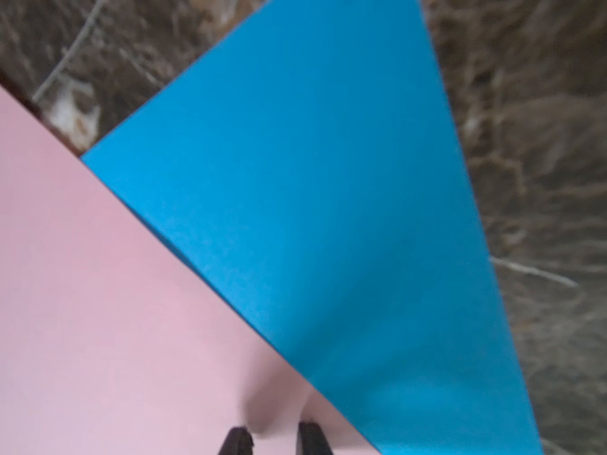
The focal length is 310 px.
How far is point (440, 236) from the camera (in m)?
0.061
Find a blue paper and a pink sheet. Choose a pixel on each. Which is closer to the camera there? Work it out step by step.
Blue paper: pixel (289, 164), depth ≈ 6.2 cm
Pink sheet: pixel (49, 368), depth ≈ 9.8 cm
Depths: 6.2 < 9.8
Answer: blue paper
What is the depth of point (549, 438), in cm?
7.7
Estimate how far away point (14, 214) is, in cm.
7.7
